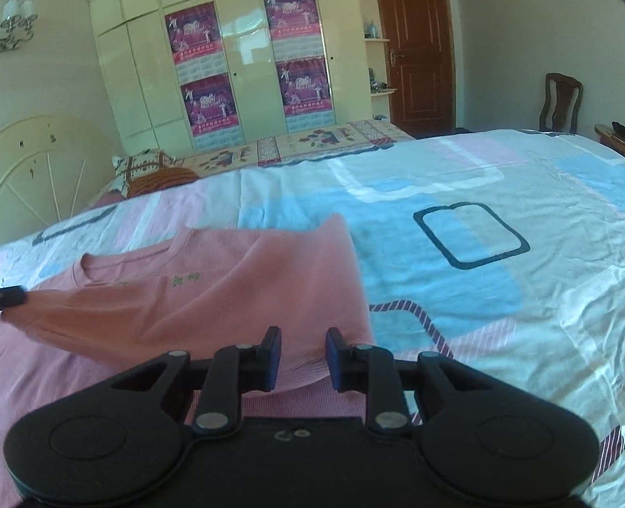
Operator: Verify: the surface at (68, 190) has smaller depth from the camera than the sleeve at (106, 311).
Robot: no
Operator: distance from the sleeve at (106, 311) to the surface at (68, 190)? Reply in plain English.
Robot: Straight line: 162.0 centimetres.
Operator: Tell me which of the surface at (260, 276) and the surface at (281, 92) is more distant from the lens. Reply in plain English.
Robot: That would be the surface at (281, 92).
